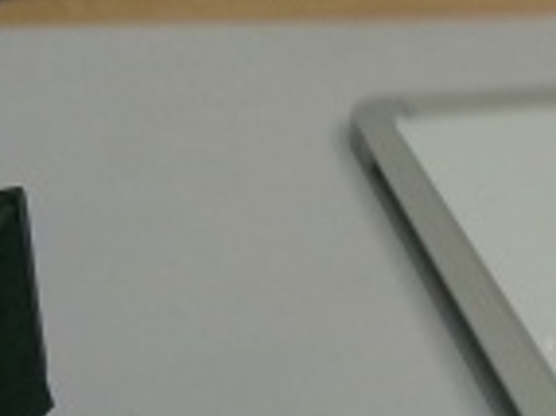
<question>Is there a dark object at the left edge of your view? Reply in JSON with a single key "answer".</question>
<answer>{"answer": "yes"}</answer>
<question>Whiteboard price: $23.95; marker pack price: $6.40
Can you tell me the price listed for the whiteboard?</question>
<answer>The whiteboard is listed at $23.95.</answer>
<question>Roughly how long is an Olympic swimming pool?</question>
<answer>50 metres</answer>
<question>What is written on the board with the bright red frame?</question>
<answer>The frame is grey, not red, and no writing is visible.</answer>
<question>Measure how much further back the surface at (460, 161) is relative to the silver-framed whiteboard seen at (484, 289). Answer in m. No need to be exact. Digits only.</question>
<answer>0.07</answer>
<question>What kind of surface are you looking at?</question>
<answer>A plain, light grey flat surface</answer>
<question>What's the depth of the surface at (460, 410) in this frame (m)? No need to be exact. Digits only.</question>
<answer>0.24</answer>
